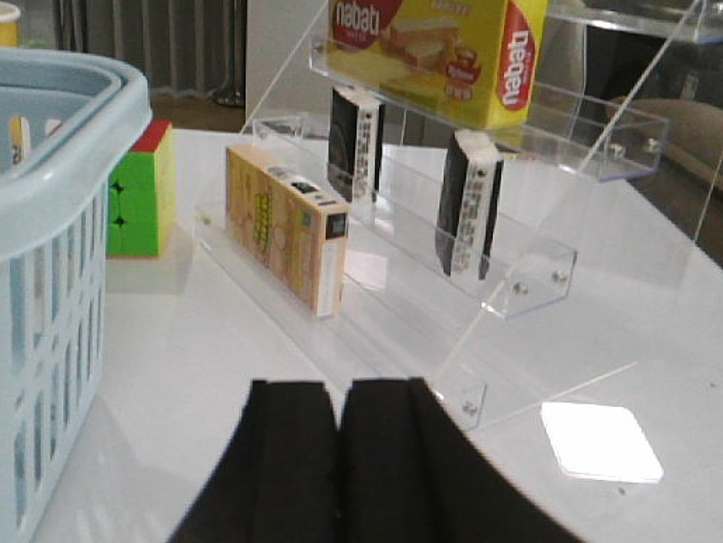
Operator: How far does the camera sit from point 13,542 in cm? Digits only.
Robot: 27.9
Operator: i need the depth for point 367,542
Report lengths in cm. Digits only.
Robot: 7.9
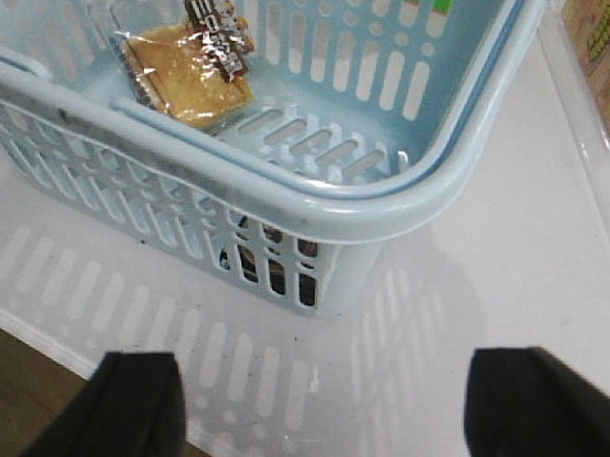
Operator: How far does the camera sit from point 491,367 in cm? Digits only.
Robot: 10.4
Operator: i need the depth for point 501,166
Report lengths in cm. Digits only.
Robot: 48.5
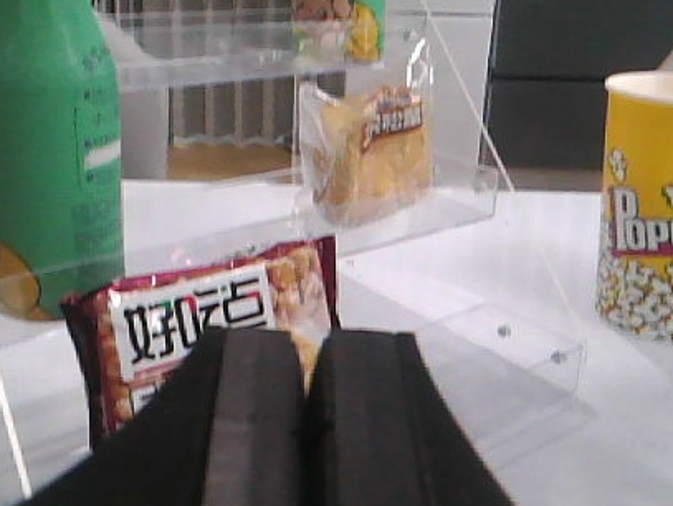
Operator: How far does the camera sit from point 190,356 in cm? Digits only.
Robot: 10.8
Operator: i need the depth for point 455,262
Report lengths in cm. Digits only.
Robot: 74.1
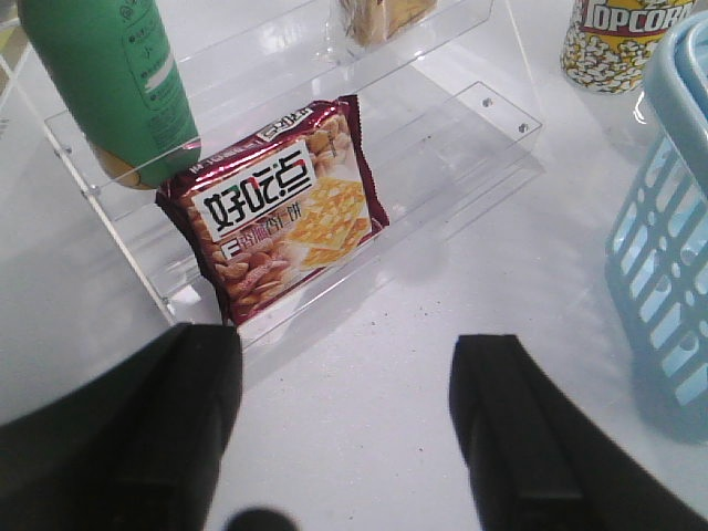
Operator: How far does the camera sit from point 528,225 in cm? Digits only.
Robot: 45.6
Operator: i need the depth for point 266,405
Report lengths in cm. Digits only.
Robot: 37.2
